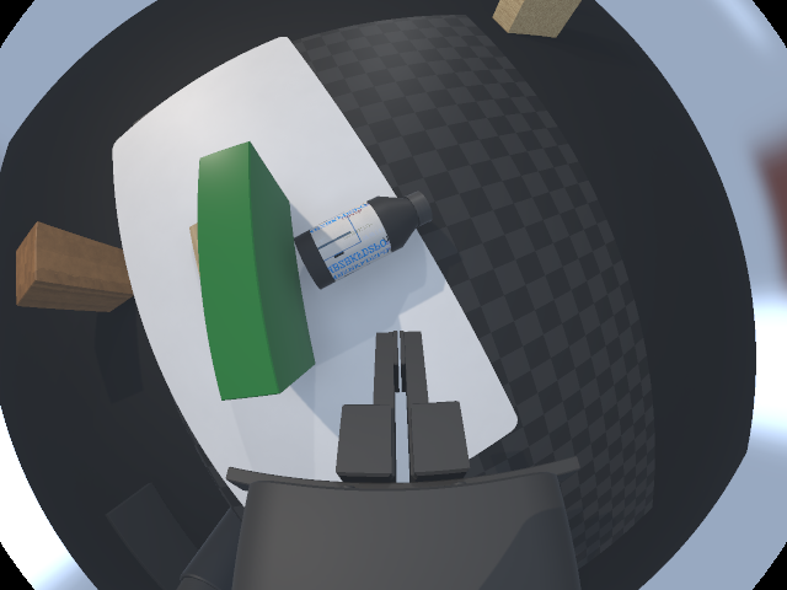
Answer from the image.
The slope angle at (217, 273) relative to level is 0 degrees.
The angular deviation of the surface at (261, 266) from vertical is 1 degree.
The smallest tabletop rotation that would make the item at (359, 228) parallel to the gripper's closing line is 26 degrees.
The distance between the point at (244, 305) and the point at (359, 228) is 11.0 cm.
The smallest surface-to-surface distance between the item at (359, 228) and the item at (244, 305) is 0.7 cm.
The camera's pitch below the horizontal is 84 degrees.
